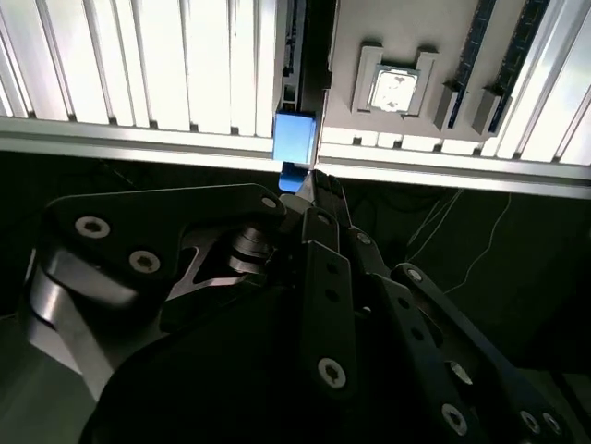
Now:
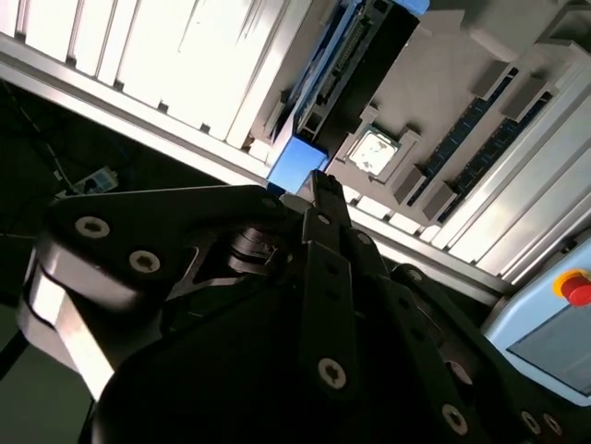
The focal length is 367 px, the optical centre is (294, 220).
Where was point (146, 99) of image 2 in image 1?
[178, 126]
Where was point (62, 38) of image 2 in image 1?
[99, 105]
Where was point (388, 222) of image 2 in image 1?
[440, 151]
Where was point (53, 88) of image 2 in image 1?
[106, 147]
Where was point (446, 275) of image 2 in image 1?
[527, 183]
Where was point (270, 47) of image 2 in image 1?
[259, 33]
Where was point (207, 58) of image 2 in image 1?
[211, 69]
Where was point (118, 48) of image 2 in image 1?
[140, 94]
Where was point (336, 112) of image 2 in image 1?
[309, 74]
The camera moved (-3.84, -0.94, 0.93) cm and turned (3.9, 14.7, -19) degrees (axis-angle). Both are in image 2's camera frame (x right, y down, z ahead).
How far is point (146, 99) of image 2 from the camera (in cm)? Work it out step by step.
Match in image 1: (178, 126)
Lens distortion: small
Without the rotation = (178, 126) rotated by (-3.9, -14.7, 19) degrees = (107, 91)
Shift in x = 107 - 146 = -39 px
Pixels from centre = 107 - 294 = -187 px
Depth = (focal length × move right - pixels from centre × move ahead) / shift = (367 × (-3.84) - (-187) × 0.93) / (-39) = (-1409.28 - (-173.91)) / (-39) = -1235.37 / (-39) = 31.7 cm
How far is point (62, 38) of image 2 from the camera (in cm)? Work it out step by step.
Match in image 1: (99, 105)
Lens distortion: small
Without the rotation = (99, 105) rotated by (-3.9, -14.7, 19) degrees = (22, 32)
Shift in x = 22 - 62 = -40 px
Pixels from centre = 22 - 294 = -272 px
Depth = (focal length × move right - pixels from centre × move ahead) / shift = (367 × (-3.84) - (-272) × 0.93) / (-40) = (-1409.28 - (-252.96)) / (-40) = -1156.32 / (-40) = 28.9 cm
